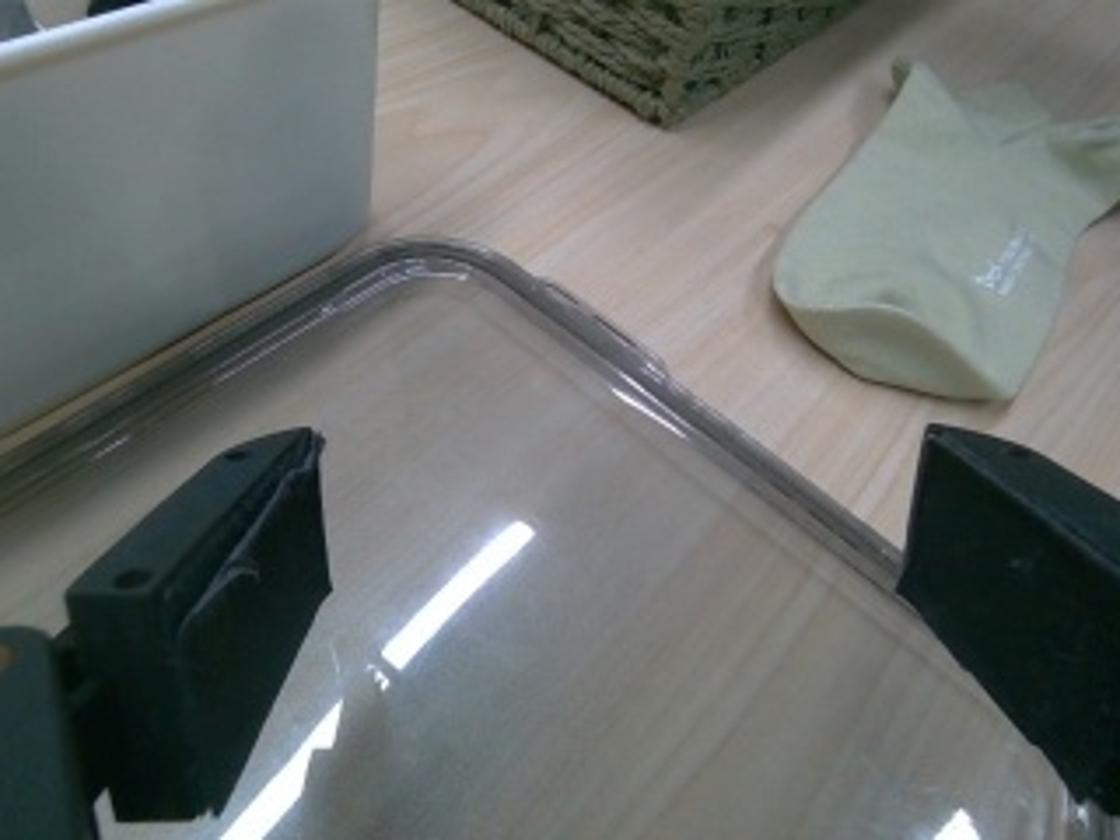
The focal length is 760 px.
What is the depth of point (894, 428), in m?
0.191
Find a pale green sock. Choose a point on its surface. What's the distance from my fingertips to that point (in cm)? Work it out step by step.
Where the fingertips would meet: pixel (613, 463), depth ≈ 11.2 cm
Pale green sock: pixel (960, 236), depth ≈ 24.0 cm
Ahead = object depth - fingertip depth = 24.0 - 11.2 = 12.8 cm
Right of the fingertips ≈ 12.3 cm
Down from the fingertips ≈ -6.5 cm
Total distance = √(ahead² + right² + down²) = √(12.8² + 12.3² + (-6.5)²) = 18.9 cm
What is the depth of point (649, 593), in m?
0.154
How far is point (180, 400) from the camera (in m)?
0.162
